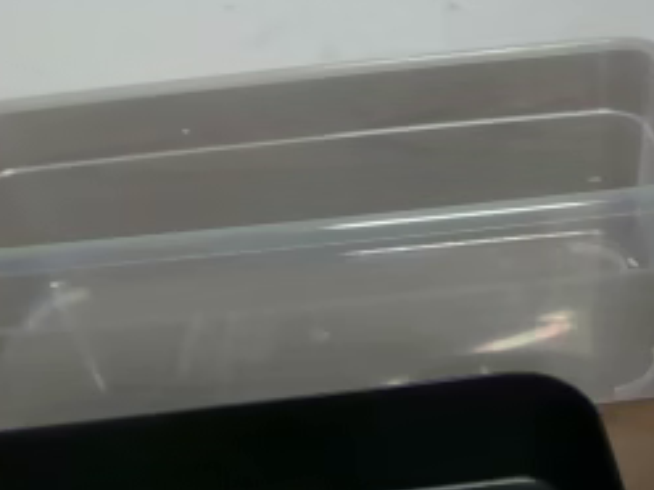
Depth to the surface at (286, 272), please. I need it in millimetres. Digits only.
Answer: 280
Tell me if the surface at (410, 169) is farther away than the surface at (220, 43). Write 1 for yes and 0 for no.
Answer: 0
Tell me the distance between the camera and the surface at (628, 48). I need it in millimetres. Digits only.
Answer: 348
